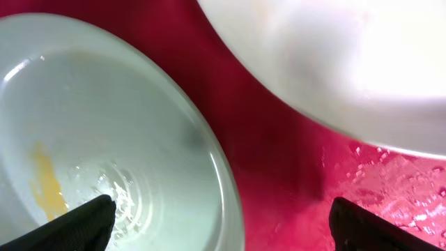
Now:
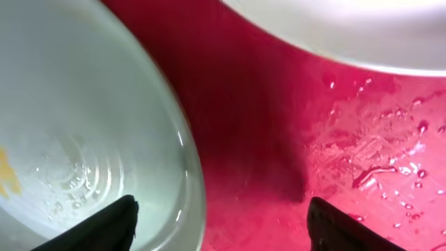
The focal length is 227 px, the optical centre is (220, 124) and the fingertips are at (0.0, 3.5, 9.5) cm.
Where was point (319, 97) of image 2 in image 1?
[345, 161]
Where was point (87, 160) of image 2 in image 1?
[131, 193]
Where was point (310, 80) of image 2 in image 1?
[337, 146]
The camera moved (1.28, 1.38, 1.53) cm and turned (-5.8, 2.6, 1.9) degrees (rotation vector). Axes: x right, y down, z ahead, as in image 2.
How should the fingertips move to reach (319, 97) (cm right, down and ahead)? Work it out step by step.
Same point in image 1: (345, 161)
Lens distortion: small
Corrected for the turn = (345, 161) rotated by (5.8, -2.6, -1.9) degrees = (331, 133)
Shift in y = 133 - 97 = 36 px
Pixels from centre = 133 - 124 = 9 px
Depth = (focal length · move down - pixels from centre · move ahead) / shift = (227 · 1.38 - 9 · 1.53) / 36 = (313.26 - 13.77) / 36 = 299.49 / 36 = 8.3 cm
Right of the camera = (x - centre x) · depth / focal length = (319 - 220) · 8.3 / 227 = 3.6 cm
Down from the camera = (y - centre y) · depth / focal length = (97 - 124) · 8.3 / 227 = -1.0 cm
From the fingertips = (right, down, depth) - fingertips = (3.6, -1.0, 8.3) - (0.0, 3.5, 9.5) = (3.6, -4.5, -1.2) cm
Would closing now pinch that exact spot? no
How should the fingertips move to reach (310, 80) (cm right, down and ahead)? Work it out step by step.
Same point in image 1: (337, 146)
Lens distortion: small
Corrected for the turn = (337, 146) rotated by (5.8, -2.6, -1.9) degrees = (324, 119)
Shift in y = 119 - 80 = 39 px
Pixels from centre = 119 - 124 = -5 px
Depth = (focal length · move down - pixels from centre · move ahead) / shift = (227 · 1.38 - (-5) · 1.53) / 39 = (313.26 - (-7.65)) / 39 = 320.91 / 39 = 8.2 cm
Right of the camera = (x - centre x) · depth / focal length = (310 - 220) · 8.2 / 227 = 3.3 cm
Down from the camera = (y - centre y) · depth / focal length = (80 - 124) · 8.2 / 227 = -1.6 cm
From the fingertips = (right, down, depth) - fingertips = (3.3, -1.6, 8.2) - (0.0, 3.5, 9.5) = (3.3, -5.1, -1.3) cm
Would closing now pinch that exact spot? no
